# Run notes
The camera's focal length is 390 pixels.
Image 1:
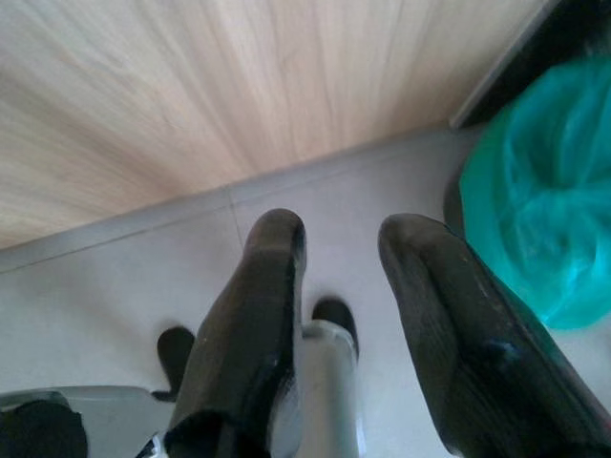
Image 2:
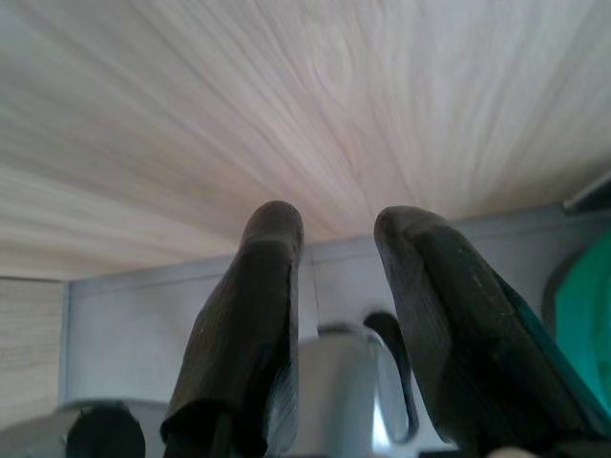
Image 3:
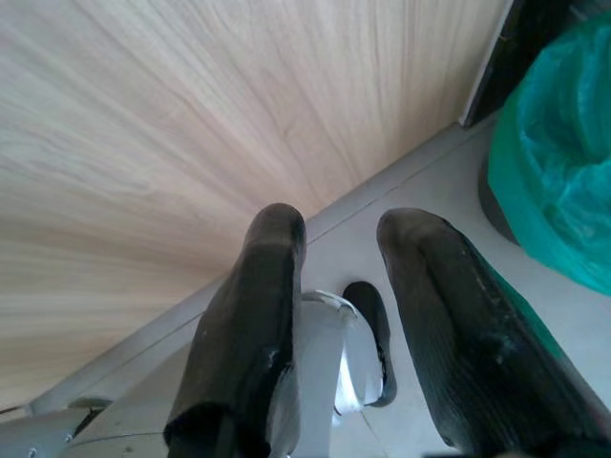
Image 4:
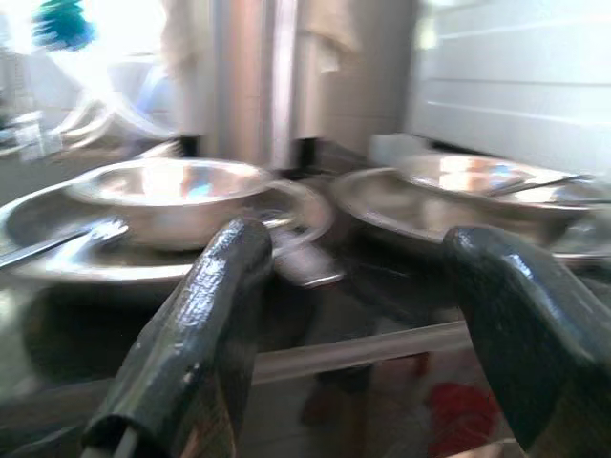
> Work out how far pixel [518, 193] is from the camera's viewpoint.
12.2 in
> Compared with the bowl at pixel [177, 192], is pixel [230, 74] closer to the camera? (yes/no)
no
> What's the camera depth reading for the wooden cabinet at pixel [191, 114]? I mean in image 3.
11.2 in
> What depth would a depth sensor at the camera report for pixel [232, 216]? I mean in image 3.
17.8 in
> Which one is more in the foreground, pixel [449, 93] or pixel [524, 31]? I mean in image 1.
pixel [524, 31]
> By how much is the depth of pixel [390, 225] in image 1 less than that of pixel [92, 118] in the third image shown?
5.9 in
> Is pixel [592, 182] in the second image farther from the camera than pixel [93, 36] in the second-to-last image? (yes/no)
yes
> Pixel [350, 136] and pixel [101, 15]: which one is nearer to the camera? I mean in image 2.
pixel [101, 15]
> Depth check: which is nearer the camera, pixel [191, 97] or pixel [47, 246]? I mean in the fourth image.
pixel [47, 246]
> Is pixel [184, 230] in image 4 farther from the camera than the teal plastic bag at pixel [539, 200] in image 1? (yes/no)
no
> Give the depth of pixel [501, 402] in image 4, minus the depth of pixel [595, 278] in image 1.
-11.2 in
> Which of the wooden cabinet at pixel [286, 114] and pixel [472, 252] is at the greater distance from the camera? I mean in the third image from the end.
the wooden cabinet at pixel [286, 114]
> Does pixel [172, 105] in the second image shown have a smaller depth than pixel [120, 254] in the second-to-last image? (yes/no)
yes
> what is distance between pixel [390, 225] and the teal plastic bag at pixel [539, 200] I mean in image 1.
14.0 in
